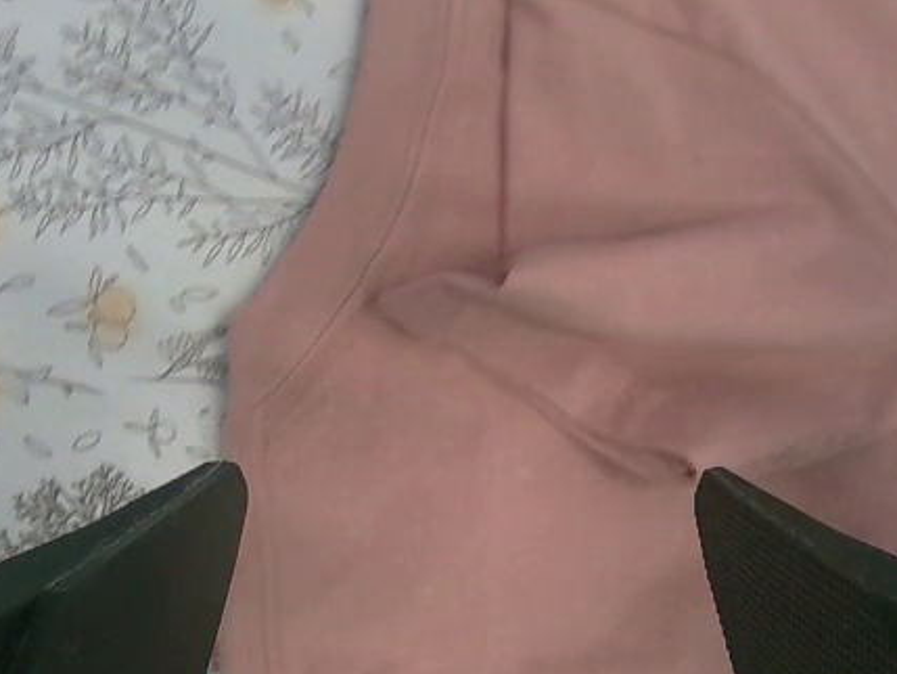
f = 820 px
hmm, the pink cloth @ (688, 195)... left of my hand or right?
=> Easy: right.
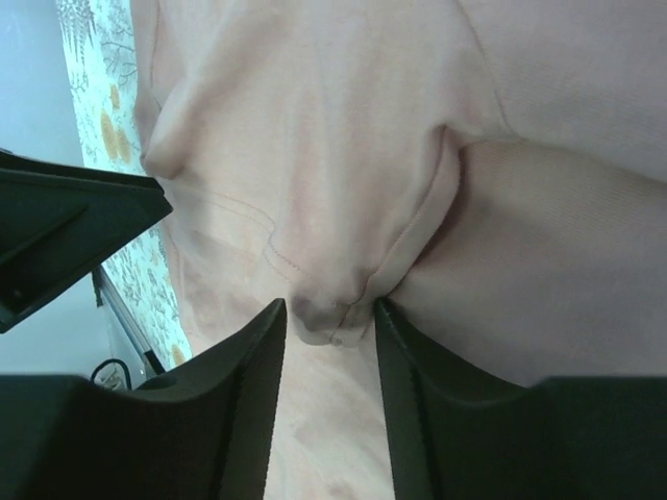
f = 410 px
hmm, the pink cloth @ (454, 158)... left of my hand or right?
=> Easy: right.
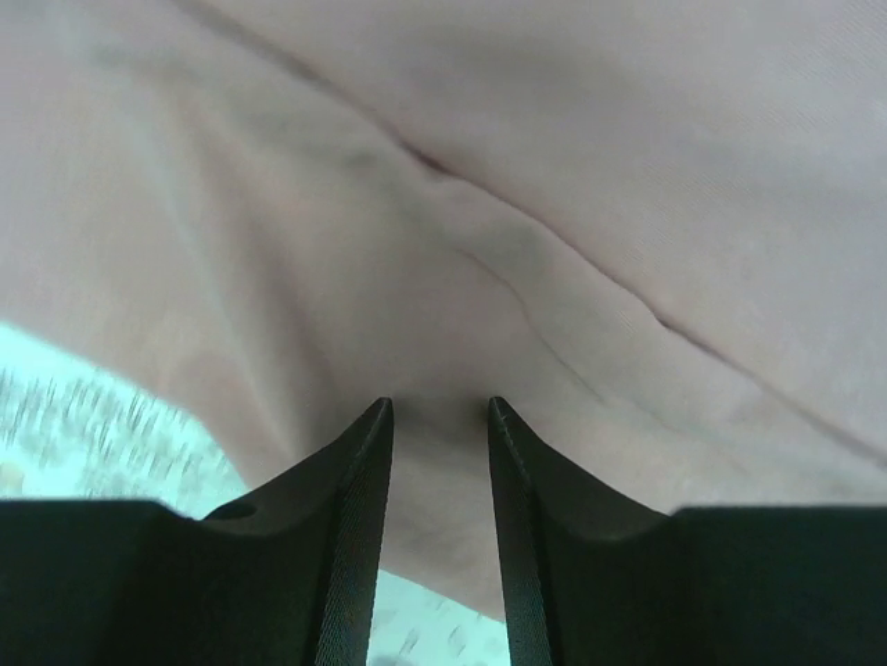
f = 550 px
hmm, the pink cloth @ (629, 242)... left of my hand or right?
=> Easy: right.
